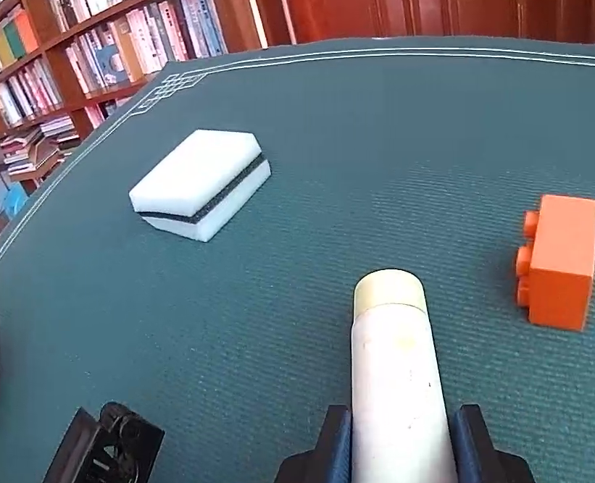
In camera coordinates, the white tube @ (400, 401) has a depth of 106 mm.
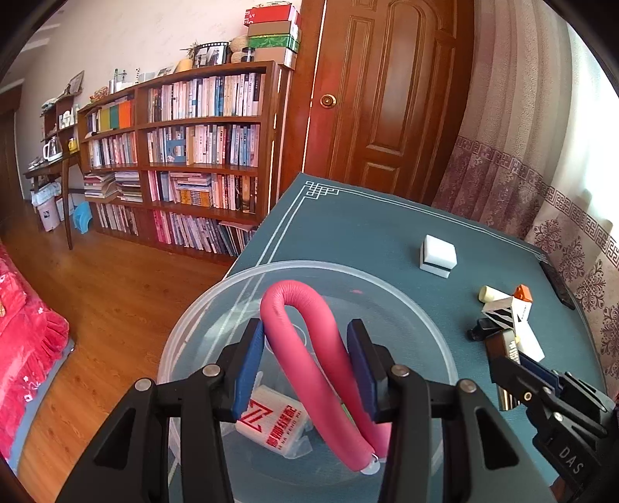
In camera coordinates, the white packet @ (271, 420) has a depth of 114 mm.
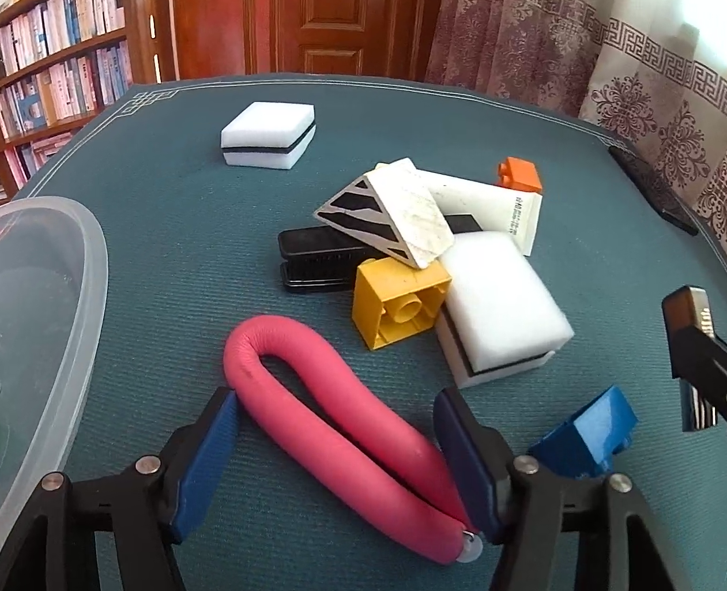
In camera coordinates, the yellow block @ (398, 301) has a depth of 131 mm.
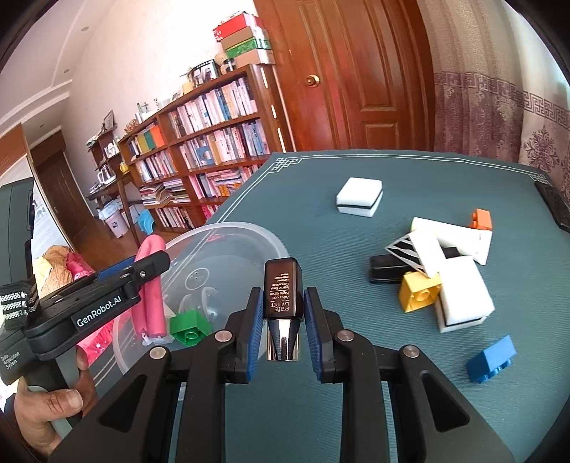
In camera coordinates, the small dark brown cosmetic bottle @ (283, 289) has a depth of 114 mm.
